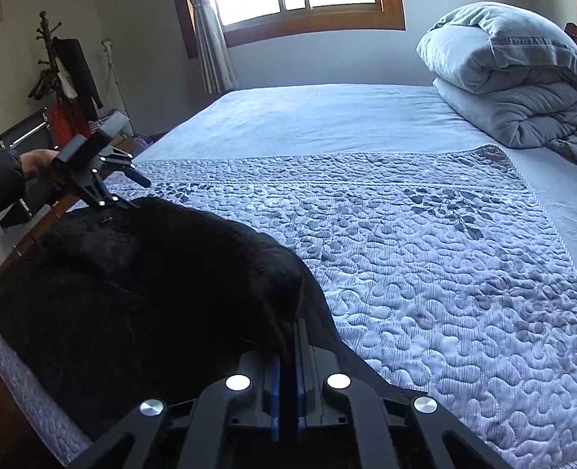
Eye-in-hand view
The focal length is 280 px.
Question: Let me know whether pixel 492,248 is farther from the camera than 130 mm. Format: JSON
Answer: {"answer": true}

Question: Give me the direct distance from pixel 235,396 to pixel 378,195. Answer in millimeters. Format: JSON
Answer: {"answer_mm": 471}

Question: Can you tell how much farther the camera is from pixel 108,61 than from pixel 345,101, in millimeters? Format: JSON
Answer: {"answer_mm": 824}

